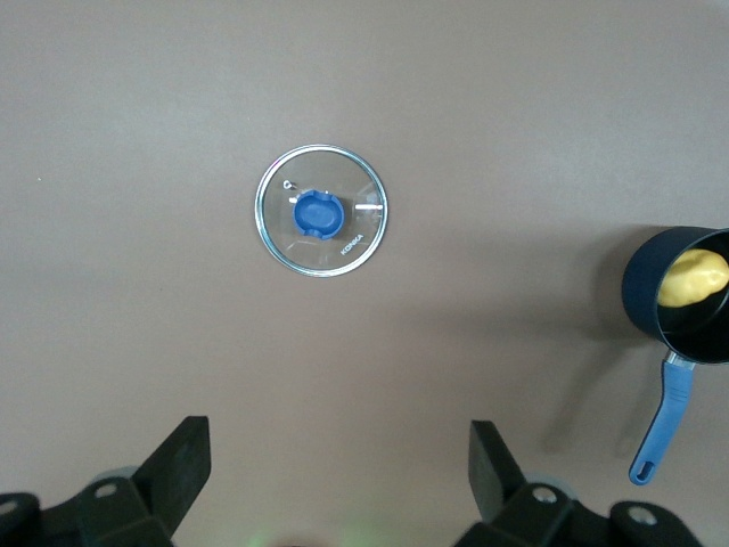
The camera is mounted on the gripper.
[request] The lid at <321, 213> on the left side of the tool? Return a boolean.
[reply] True
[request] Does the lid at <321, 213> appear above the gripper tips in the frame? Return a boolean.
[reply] True
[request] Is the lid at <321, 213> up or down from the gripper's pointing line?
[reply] Up
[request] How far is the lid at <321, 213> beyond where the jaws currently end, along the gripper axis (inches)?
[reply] ~14.9 in
